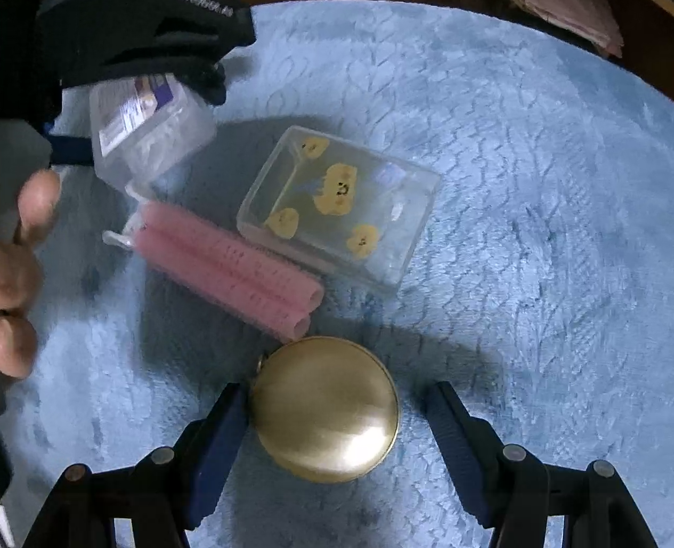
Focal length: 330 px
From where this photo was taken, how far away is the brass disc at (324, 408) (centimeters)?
Approx. 9.9 cm.

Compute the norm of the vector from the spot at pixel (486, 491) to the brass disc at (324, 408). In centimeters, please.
Approx. 5.7 cm.

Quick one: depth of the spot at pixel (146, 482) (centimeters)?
Approx. 5.8 cm.

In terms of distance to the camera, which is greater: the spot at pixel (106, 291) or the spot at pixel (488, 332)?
The spot at pixel (106, 291).

